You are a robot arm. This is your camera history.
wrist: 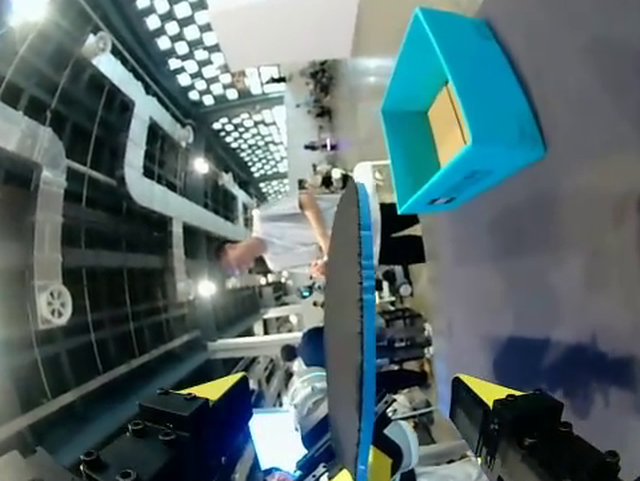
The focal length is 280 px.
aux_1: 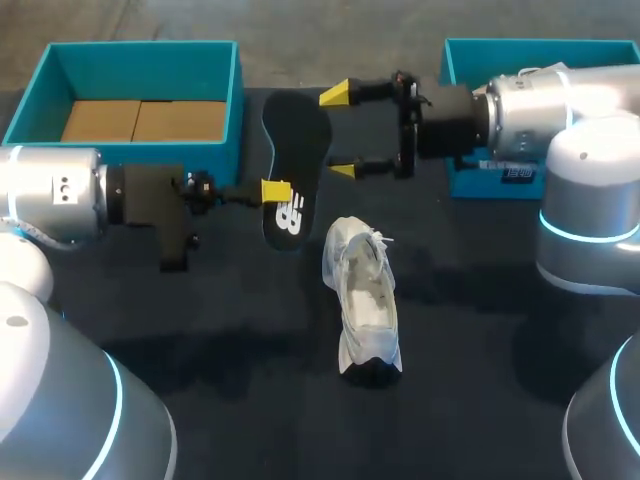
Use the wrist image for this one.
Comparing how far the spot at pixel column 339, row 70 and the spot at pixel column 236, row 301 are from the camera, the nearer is the spot at pixel column 339, row 70.
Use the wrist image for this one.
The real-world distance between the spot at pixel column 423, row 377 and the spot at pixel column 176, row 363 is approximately 471 centimeters.
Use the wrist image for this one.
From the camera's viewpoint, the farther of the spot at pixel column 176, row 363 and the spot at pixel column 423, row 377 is the spot at pixel column 176, row 363.
